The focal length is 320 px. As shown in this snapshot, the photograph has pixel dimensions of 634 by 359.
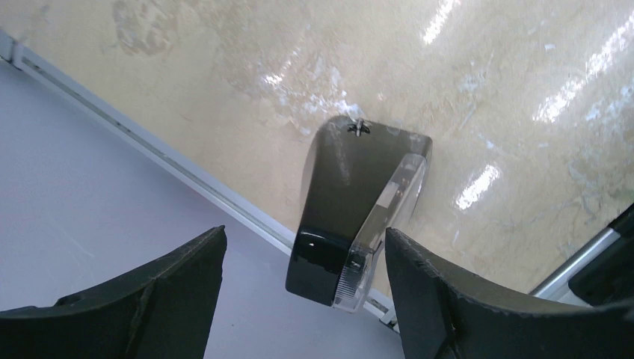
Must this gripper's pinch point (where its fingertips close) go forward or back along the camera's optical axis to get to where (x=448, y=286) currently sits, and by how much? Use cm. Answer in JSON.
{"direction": "back", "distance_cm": 6.8}

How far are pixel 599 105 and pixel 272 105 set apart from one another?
0.29 meters

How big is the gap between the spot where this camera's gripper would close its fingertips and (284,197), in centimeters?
21.9

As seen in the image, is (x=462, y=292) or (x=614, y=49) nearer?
(x=462, y=292)

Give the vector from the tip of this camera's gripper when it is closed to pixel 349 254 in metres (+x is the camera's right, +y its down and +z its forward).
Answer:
(0.022, 0.014, 0.021)

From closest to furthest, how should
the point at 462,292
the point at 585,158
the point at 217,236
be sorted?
the point at 462,292
the point at 217,236
the point at 585,158

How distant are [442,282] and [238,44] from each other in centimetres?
31.8

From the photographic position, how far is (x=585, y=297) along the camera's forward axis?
302mm

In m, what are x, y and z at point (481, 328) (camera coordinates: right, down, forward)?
(0.031, 0.028, 0.062)

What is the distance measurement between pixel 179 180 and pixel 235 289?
16.6 centimetres

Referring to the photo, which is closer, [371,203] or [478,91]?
[371,203]

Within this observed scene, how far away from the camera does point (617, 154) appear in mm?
272

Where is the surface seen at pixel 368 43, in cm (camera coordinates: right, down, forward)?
(4.3, -12.9, 29.7)

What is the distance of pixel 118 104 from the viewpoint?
1.261ft

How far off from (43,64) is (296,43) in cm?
34.1

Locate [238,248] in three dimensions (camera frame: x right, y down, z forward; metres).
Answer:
(-0.101, 0.080, 0.390)

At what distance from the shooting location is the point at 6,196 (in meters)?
0.29

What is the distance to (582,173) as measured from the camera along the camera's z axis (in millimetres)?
283

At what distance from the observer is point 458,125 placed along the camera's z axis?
297 millimetres

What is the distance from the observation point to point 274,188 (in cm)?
36.4

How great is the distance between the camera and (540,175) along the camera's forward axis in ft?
0.96

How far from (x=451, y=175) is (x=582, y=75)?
13.1 centimetres

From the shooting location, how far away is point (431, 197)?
32.3cm

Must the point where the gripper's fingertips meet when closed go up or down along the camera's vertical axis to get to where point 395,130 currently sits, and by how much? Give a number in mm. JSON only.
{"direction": "up", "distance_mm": 73}

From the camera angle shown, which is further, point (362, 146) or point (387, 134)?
point (387, 134)

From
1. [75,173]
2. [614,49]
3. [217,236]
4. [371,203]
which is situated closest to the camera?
[217,236]

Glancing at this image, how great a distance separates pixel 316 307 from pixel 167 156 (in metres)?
0.26
